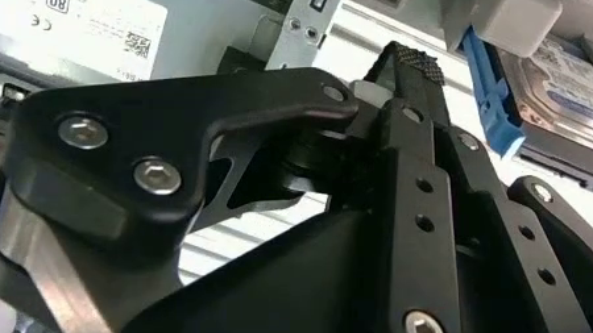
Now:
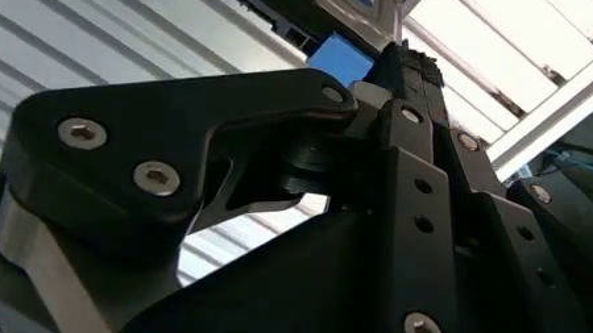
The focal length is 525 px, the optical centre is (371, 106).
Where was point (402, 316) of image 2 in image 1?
on the gripper
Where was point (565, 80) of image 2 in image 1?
out of view
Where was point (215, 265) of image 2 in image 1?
out of view
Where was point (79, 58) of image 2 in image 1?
hidden
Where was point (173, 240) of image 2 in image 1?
on the gripper
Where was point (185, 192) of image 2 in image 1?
on the gripper
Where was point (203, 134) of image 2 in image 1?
on the gripper
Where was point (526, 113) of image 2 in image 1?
out of view
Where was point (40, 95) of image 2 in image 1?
on the gripper
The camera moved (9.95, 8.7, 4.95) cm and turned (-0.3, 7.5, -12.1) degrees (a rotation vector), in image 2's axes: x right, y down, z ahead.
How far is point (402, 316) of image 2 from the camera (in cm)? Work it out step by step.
Match in image 1: it moves with the camera, so can't triangulate
Depth: about 6.4 cm
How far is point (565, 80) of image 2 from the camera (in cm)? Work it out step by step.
Match in image 1: out of view, so can't triangulate
Depth: about 40.0 cm
